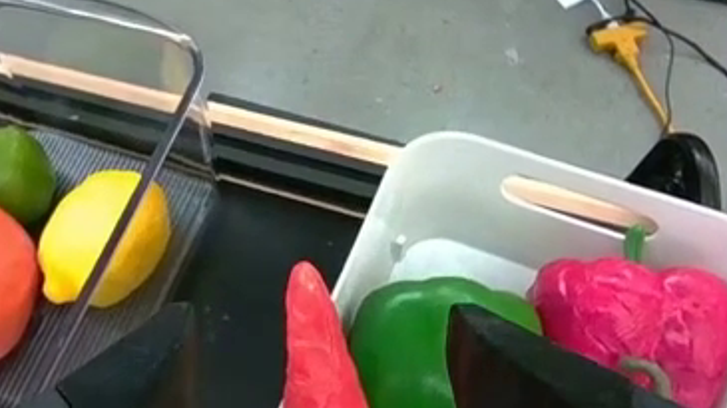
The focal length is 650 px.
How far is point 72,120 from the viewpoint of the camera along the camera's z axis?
1.117 ft

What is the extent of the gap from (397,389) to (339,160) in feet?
0.46

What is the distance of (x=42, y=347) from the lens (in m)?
0.29

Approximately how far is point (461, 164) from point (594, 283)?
2.57 inches

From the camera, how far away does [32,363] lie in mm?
289

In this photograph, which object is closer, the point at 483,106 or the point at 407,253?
the point at 407,253

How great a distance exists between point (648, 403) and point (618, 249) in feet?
0.66

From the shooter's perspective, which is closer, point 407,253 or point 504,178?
point 504,178

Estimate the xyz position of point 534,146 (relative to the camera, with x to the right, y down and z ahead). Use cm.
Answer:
(33.2, -11.3, 134.4)

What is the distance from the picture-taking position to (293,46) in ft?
4.79

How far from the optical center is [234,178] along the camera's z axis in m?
0.34

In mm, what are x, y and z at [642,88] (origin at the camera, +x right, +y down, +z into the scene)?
(555, -231, 1400)

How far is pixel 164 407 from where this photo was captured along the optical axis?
7.8cm

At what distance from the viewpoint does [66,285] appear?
270 millimetres

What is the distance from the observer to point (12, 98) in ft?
1.14

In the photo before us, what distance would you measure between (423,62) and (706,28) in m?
0.60

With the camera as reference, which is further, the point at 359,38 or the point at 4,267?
the point at 359,38
